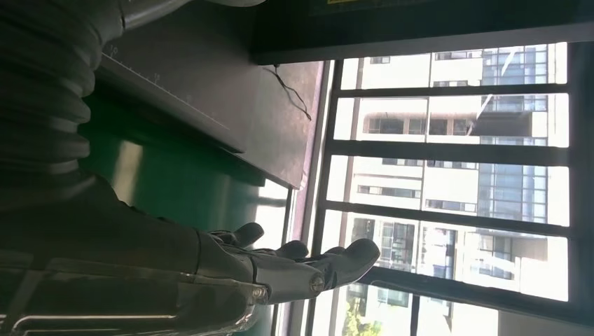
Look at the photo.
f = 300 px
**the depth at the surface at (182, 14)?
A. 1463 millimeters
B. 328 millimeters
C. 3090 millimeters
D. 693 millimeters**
B

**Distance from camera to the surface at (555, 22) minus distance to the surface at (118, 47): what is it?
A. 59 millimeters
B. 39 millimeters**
A

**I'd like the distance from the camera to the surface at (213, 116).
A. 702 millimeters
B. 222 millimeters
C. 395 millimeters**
C

